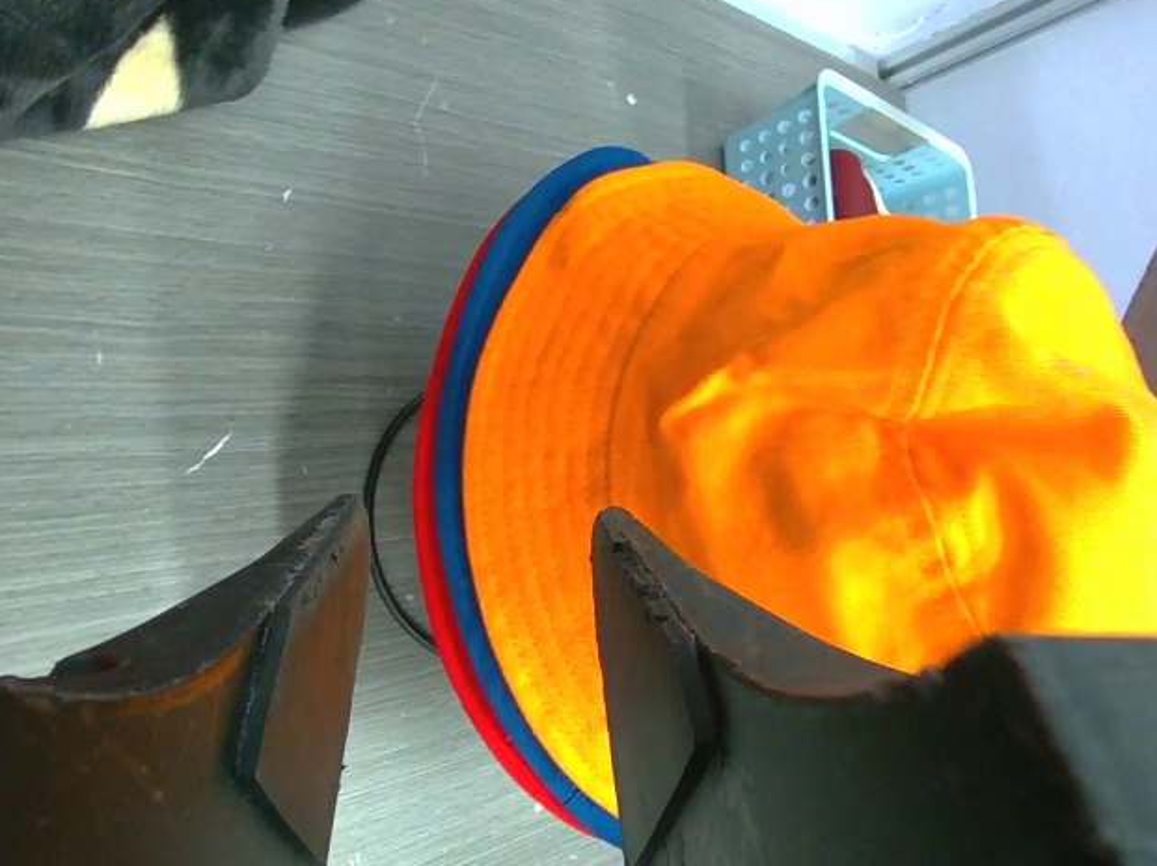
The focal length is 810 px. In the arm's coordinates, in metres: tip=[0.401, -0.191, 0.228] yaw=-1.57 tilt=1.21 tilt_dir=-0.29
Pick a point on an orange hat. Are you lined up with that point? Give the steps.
Orange hat: pixel (846, 395)
Spot straight below the gripper: (161, 570)
Error right in the picture ≈ 0.097 m
Error up in the picture ≈ 0.035 m
Picture right, in the arm's axes = (cos(yaw), sin(yaw)) = (cos(-1.57), sin(-1.57)) = (0.001, -1.000)
Picture up, in the arm's axes = (-sin(yaw), cos(yaw)) = (1.000, 0.001)
Move = error right × picture right + error up × picture up = 0.097 × (0.001, -1.000) + 0.035 × (1.000, 0.001) = (0.035, -0.097) m
Goal = tip + move = (0.401, -0.191) + (0.035, -0.097) = (0.436, -0.288) m
Distance to move = √(0.035² + (-0.097)²) = 0.103 m
Lined up (within 0.02 m)? 0.103 ≥ 0.02, so no
